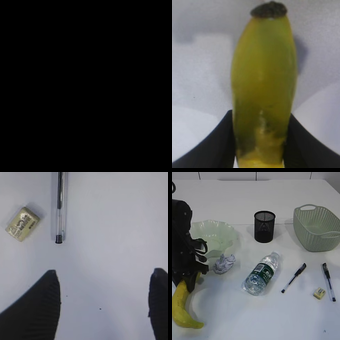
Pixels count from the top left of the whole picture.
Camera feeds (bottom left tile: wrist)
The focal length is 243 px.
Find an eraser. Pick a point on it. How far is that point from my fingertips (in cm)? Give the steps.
Where the fingertips would meet: pixel (103, 275), depth ~ 12.1 cm
Eraser: pixel (22, 223), depth ~ 26.2 cm
Ahead = object depth - fingertip depth = 26.2 - 12.1 = 14.1 cm
Right of the fingertips ~ -8.8 cm
Down from the fingertips ~ -2.7 cm
Distance = sqrt(ahead**2 + right**2 + down**2) = sqrt(14.1**2 + (-8.8)**2 + (-2.7)**2) = 16.8 cm
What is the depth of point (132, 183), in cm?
26.2
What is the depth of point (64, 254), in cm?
28.3
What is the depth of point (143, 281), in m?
0.289
